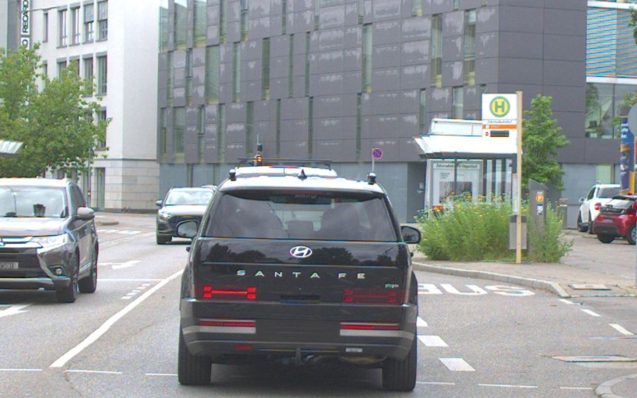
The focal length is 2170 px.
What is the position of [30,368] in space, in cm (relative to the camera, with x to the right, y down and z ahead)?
(-251, 147, 1892)

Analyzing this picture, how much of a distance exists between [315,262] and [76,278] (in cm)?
1330

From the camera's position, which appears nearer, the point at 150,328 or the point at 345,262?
the point at 345,262

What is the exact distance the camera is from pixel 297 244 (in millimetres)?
16010

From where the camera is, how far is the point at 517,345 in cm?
2355

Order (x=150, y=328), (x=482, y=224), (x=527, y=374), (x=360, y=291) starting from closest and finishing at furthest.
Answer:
(x=360, y=291) < (x=527, y=374) < (x=150, y=328) < (x=482, y=224)

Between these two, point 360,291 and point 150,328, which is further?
point 150,328

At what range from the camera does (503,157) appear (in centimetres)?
4916

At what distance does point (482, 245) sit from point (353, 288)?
3091 cm

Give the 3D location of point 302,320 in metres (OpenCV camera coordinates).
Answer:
(-0.12, 0.89, 15.91)

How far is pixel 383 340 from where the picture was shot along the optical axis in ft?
52.9

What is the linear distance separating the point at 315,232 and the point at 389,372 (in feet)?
3.97

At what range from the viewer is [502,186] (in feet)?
176

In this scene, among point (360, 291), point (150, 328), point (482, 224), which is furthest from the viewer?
point (482, 224)

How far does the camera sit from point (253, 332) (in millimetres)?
16020

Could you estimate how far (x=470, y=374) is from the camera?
64.0 feet

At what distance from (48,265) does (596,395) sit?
39.7 ft

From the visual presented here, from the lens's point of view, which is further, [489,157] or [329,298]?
[489,157]

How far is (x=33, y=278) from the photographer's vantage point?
94.0 ft

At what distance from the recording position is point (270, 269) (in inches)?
628

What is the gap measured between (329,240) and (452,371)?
159 inches

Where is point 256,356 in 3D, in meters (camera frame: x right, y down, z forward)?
(-0.46, 1.15, 15.98)

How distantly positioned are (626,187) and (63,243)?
4979 centimetres
